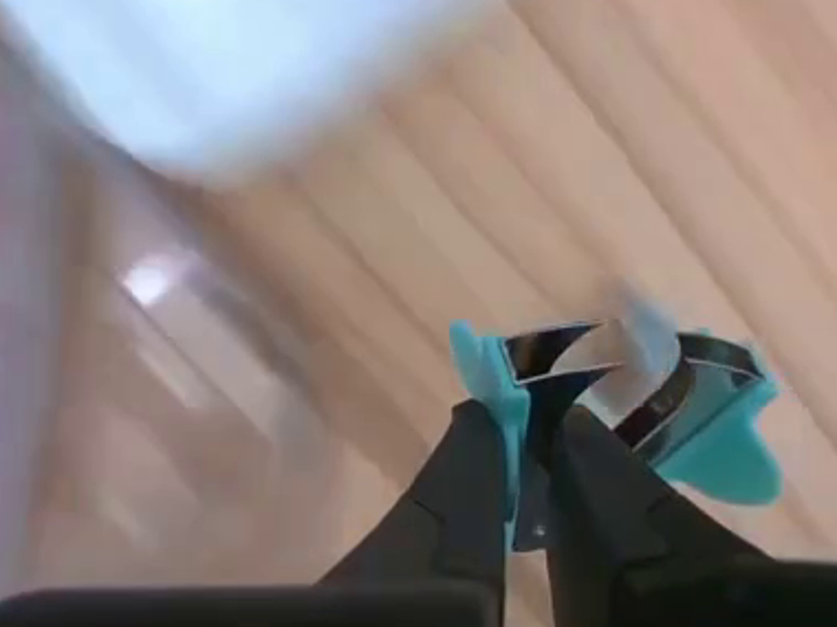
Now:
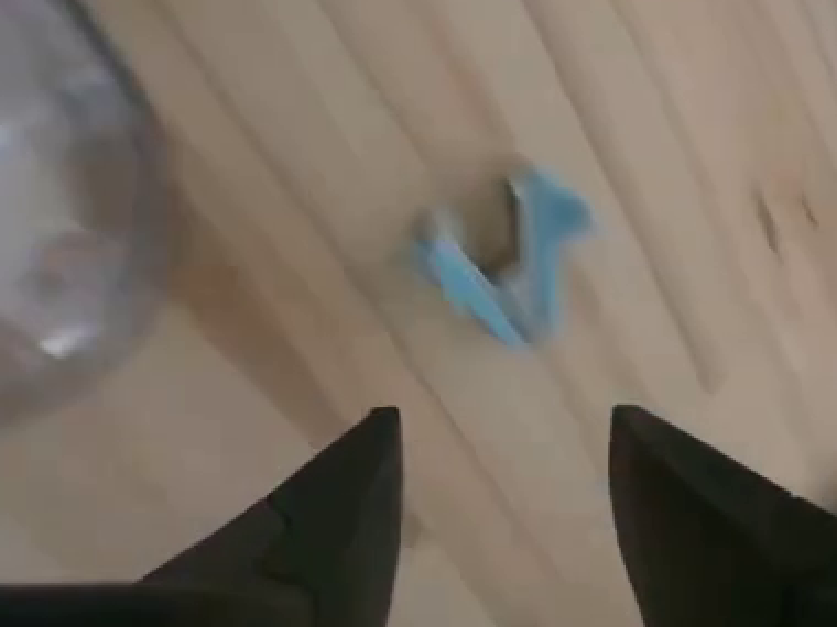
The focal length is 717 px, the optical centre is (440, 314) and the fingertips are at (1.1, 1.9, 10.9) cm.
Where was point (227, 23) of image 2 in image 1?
[364, 209]
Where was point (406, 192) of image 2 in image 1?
[528, 320]
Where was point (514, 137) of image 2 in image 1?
[622, 269]
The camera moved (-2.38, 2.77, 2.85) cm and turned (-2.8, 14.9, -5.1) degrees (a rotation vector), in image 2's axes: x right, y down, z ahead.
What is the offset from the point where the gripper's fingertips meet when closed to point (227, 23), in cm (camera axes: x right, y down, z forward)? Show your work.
Match in image 1: (364, 209)
Lens distortion: small
Corrected for the turn = (364, 209) rotated by (2.8, -14.9, 5.1) degrees = (176, 149)
Disparity in y = 149 - 23 = 126 px
Pixels from centre = 149 - 314 = -165 px
Depth = (focal length × move down - pixels from centre × move ahead) / disparity = (717 × 2.77 - (-165) × 2.85) / 126 = (1986.09 - (-470.25)) / 126 = 2456.34 / 126 = 19.5 cm
Right of the camera = (x - centre x) × depth / focal length = (227 - 440) × 19.5 / 717 = -5.8 cm
Down from the camera = (y - centre y) × depth / focal length = (23 - 314) × 19.5 / 717 = -7.9 cm
Offset = (right, down, depth) - fingertips = (-5.8, -7.9, 19.5) - (1.1, 1.9, 10.9) = (-6.9, -9.8, 8.6) cm
Would closing now pinch that exact spot? no
